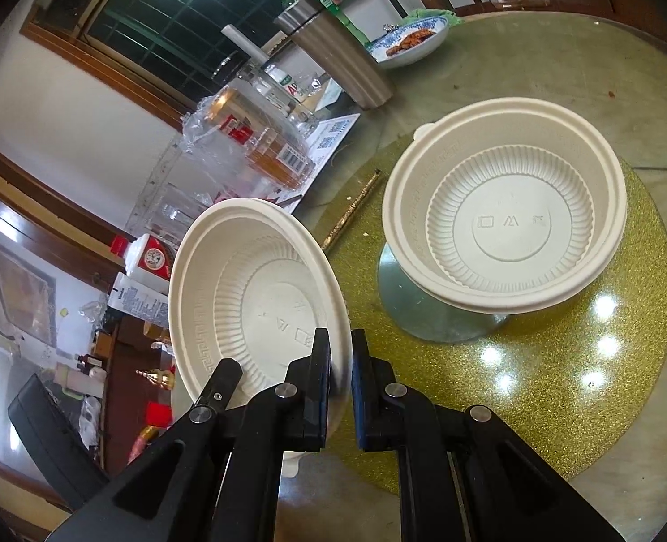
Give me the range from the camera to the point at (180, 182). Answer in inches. 55.9 in
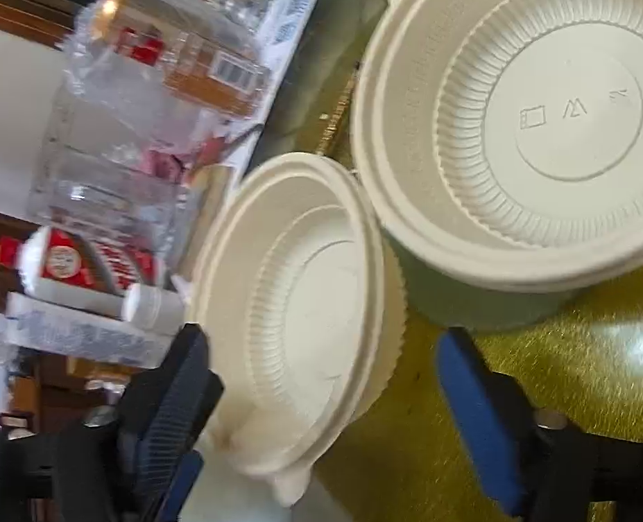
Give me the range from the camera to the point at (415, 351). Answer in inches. 7.1 in
